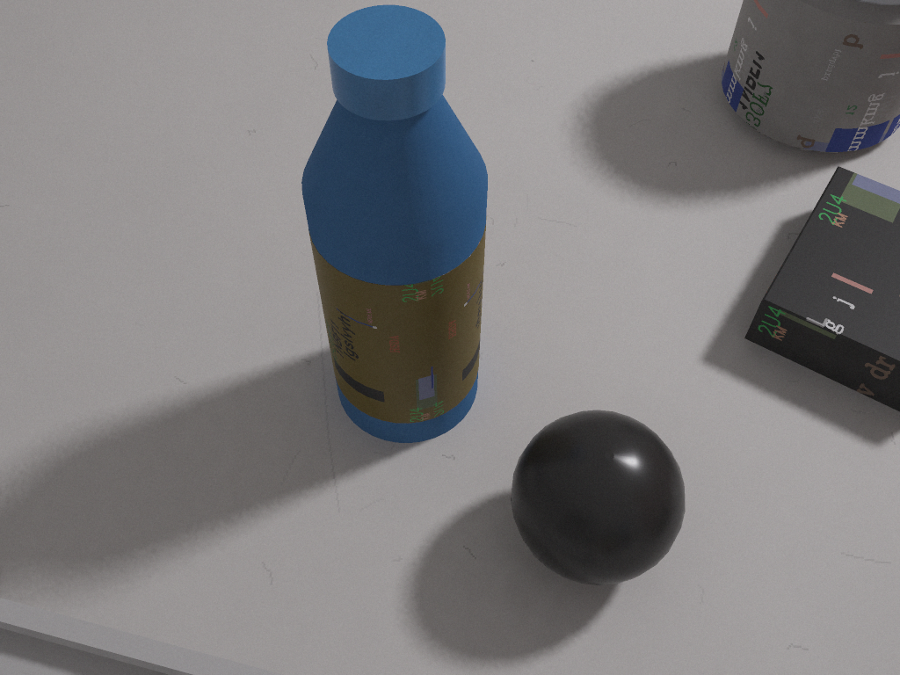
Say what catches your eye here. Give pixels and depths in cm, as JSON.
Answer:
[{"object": "bottle", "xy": [397, 228], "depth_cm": 25.6}]

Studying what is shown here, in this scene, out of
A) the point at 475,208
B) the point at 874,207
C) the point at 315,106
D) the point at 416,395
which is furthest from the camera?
the point at 315,106

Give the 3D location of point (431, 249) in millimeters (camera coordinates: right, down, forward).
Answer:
(-5, -25, 262)

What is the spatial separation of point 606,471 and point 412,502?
0.084 m

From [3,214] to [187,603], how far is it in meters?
0.209

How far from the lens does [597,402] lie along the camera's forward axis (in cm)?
36.1

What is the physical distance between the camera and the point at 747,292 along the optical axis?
392mm

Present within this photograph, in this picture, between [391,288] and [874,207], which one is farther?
[874,207]

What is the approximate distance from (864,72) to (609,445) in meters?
0.222

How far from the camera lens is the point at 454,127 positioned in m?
0.256

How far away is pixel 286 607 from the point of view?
1.030ft

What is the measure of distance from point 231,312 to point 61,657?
5.76 inches

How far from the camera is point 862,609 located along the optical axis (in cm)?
31.4

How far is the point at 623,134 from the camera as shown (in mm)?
448

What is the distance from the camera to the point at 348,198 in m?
0.255

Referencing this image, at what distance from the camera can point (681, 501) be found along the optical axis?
293 millimetres

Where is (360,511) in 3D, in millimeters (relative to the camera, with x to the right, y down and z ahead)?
(-32, 63, 334)

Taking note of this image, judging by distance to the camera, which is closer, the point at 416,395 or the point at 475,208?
the point at 475,208
